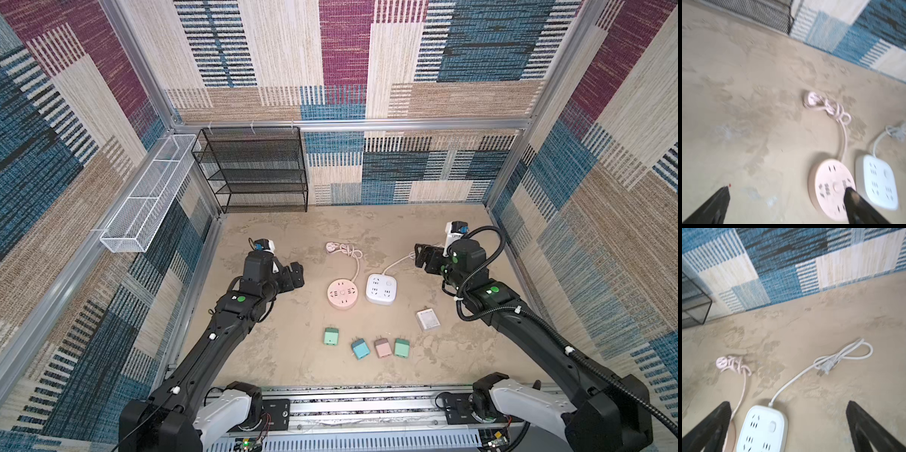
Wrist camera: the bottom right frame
<question>distance from fingertips to the white square socket strip at (763,429) in centimeters? Just the number.</question>
<answer>21.9</answer>
